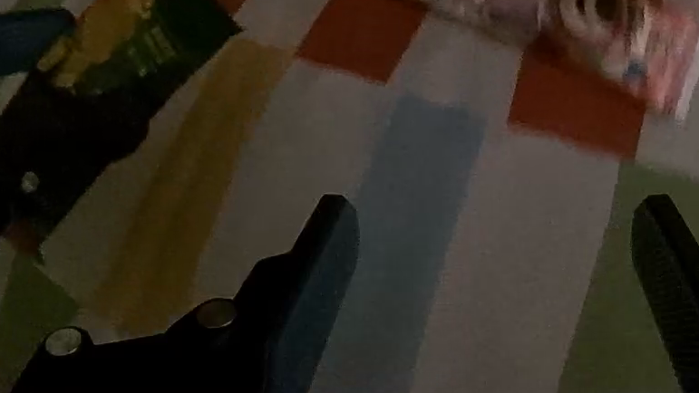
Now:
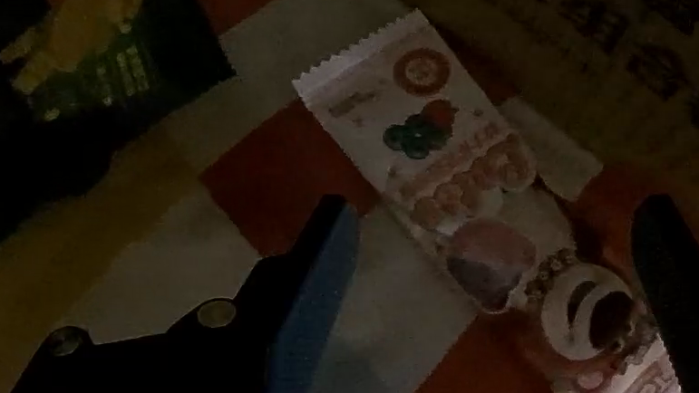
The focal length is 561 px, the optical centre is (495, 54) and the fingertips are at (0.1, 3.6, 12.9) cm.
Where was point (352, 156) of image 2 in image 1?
out of view
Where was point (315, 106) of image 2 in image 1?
out of view
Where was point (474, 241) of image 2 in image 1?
out of view
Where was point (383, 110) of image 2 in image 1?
out of view
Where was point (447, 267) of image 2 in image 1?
[490, 19]
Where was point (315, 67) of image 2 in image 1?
out of view
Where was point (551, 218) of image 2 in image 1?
out of view
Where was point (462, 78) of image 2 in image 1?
out of view
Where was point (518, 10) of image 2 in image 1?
out of view
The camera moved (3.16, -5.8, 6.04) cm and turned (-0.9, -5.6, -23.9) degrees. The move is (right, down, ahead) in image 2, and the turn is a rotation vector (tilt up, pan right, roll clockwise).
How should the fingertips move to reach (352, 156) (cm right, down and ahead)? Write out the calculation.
Match in image 1: out of view, so can't triangulate
Depth ≈ 12.8 cm
Right of the camera ≈ -3.4 cm
Down from the camera ≈ 2.4 cm
Offset = (right, down, depth) - fingertips = (-3.4, 2.4, 12.8) - (0.1, 3.6, 12.9) = (-3.5, -1.2, -0.1) cm
Between the fingers? maybe
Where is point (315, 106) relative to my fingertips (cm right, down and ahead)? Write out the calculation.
Match in image 1: out of view, so can't triangulate
Depth ≈ 13.2 cm
Right of the camera ≈ -4.4 cm
Down from the camera ≈ 1.3 cm
Offset = (right, down, depth) - fingertips = (-4.4, 1.3, 13.2) - (0.1, 3.6, 12.9) = (-4.5, -2.3, 0.3) cm
Between the fingers? no
